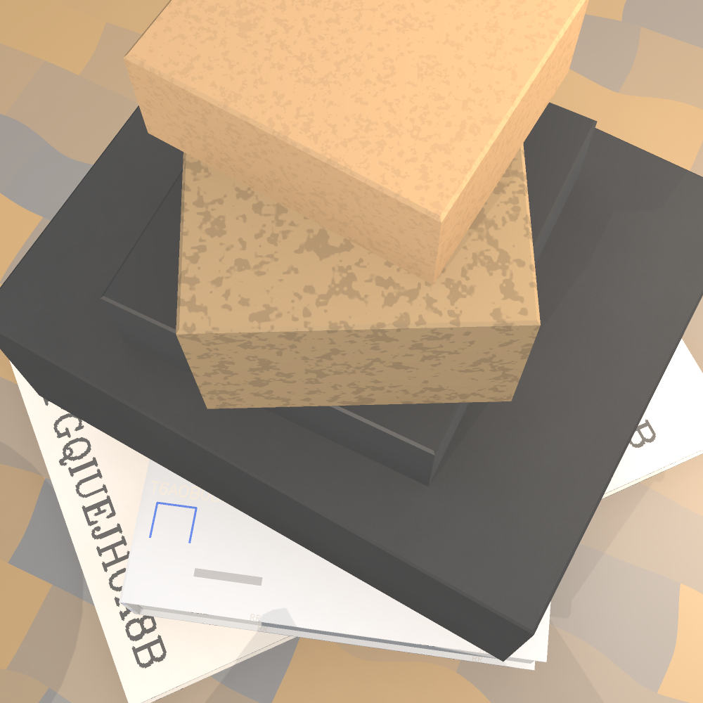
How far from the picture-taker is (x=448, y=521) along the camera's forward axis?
0.30 meters

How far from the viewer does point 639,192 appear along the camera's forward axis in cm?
33.9

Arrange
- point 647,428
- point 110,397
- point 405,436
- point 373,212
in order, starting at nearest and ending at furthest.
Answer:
point 373,212, point 405,436, point 110,397, point 647,428

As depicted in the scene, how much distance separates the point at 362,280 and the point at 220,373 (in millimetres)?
44

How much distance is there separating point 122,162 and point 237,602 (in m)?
0.15

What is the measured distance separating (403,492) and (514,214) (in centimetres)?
9.7

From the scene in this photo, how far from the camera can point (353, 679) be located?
390mm

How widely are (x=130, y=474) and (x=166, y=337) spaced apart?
129 millimetres

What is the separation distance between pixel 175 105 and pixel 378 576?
0.565 feet

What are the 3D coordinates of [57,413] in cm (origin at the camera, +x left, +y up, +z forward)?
(11.4, -2.4, 41.8)

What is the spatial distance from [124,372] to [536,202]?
0.423 ft

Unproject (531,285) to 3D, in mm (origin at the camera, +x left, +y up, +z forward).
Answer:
(-39, 14, 235)

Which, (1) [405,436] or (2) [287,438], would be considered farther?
(2) [287,438]

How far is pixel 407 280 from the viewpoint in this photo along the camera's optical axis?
0.23 meters

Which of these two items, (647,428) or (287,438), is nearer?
(287,438)

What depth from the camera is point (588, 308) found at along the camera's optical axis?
1.065 feet

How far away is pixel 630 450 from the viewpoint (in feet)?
1.35

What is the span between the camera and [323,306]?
233 mm

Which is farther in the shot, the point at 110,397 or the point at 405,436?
the point at 110,397

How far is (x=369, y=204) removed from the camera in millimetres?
218

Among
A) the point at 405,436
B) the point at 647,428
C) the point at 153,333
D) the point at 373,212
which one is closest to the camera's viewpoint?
the point at 373,212

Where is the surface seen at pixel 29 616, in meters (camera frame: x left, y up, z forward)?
(0.120, -0.098, 0.400)

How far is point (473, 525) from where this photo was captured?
300 mm
